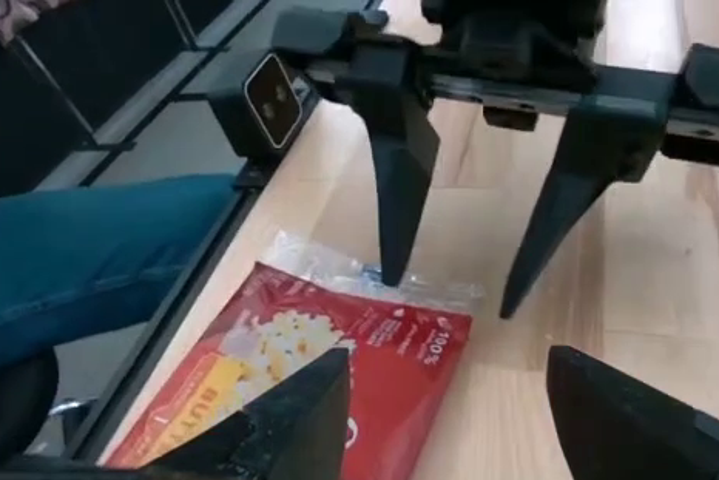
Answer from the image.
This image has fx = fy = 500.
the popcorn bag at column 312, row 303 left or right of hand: left
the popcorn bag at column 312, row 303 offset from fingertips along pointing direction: 9.2 cm
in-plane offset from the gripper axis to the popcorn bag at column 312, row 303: left: 4.6 cm; down: 2.4 cm
